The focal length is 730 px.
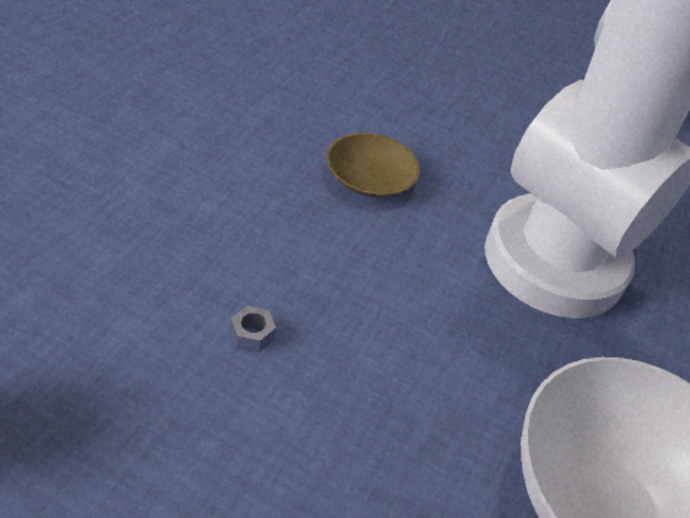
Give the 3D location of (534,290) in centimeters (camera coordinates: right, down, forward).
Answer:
(17.2, 2.8, 66.0)

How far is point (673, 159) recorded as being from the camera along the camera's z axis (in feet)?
1.853

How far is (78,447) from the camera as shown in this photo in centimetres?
52.2

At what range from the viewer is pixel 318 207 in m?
0.727

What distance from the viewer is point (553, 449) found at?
562 mm

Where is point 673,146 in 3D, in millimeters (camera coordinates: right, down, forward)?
(262, -89, 577)

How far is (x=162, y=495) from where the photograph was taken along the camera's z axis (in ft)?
1.664

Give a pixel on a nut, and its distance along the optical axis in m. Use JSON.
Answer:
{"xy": [258, 320], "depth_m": 0.611}

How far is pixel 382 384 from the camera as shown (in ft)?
1.955

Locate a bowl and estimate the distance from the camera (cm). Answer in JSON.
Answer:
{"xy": [648, 482], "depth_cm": 56.3}

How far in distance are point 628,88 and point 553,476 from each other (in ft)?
0.962

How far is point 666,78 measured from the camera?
50.3 centimetres

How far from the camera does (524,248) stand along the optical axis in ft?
2.232
